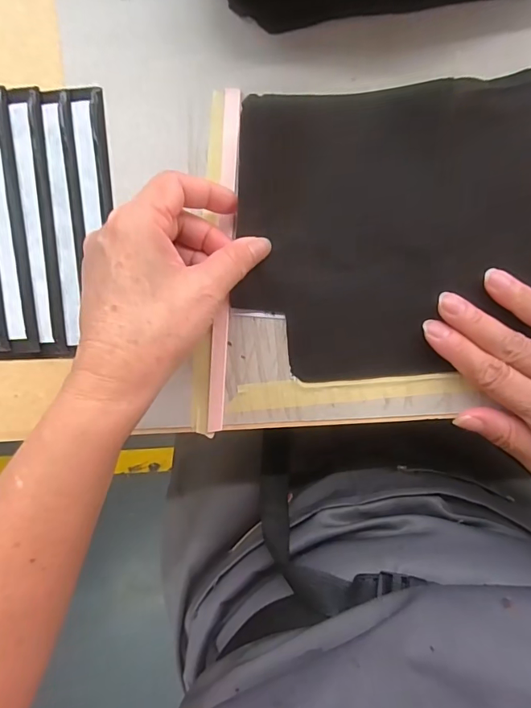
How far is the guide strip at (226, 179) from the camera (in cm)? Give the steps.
Edges: (232, 88), (213, 435)
Physical span ≈ 22.7 cm
Span in the image = sqrt((232 - 213)^2 + (435 - 88)^2) = 348 px
Focal length ≈ 450 px
Depth = focal length * physical span / span in the image = 450 * 22.7 / 348 = 29.4 cm
